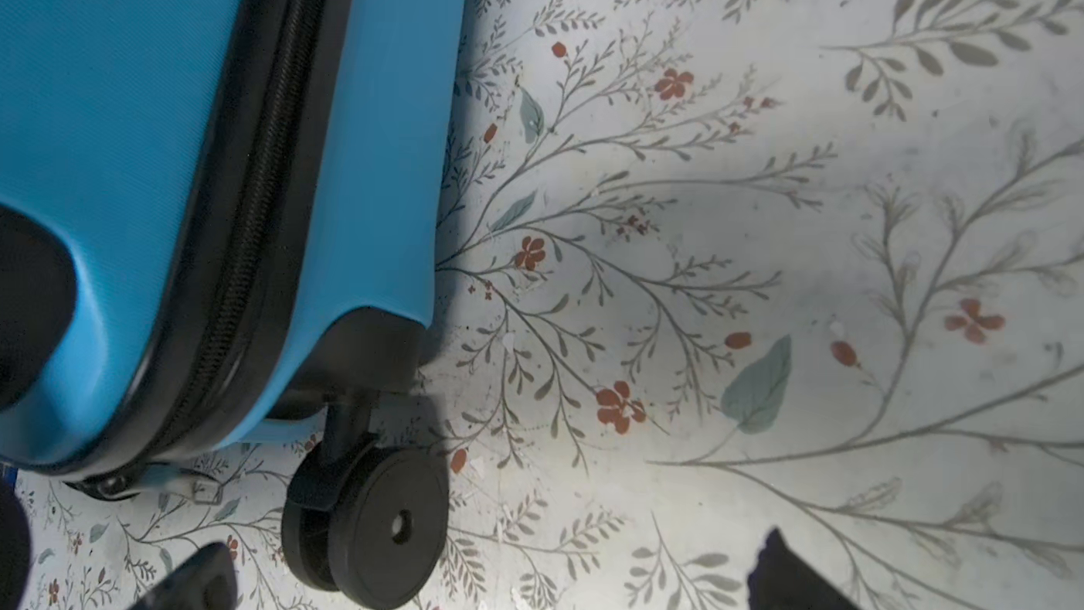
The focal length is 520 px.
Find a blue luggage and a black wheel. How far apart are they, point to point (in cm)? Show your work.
Blue luggage: at (117, 42), depth ≈ 12.8 cm
Black wheel: at (303, 525), depth ≈ 19.6 cm
Difference across the image ≈ 14.4 cm
Depth difference = 19.6 − 12.8 = 6.8 cm
Distance = √(difference across the image² + depth difference²) = √(14.4² + 6.8²) = 15.9 cm
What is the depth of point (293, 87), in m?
0.161
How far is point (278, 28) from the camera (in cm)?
16.0
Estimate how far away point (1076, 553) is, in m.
0.129
